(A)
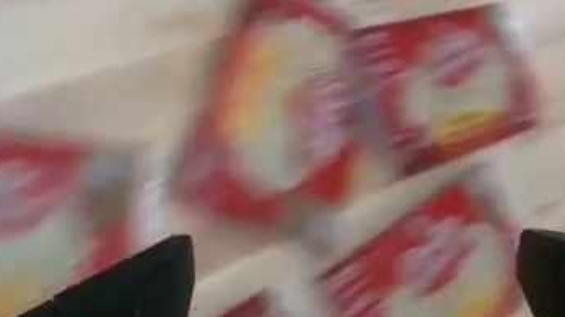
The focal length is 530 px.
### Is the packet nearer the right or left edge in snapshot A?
right

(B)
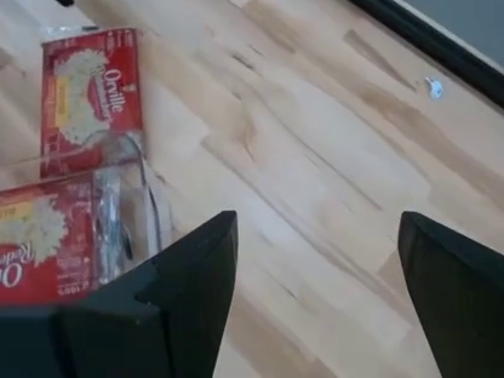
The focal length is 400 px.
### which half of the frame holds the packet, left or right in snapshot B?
left

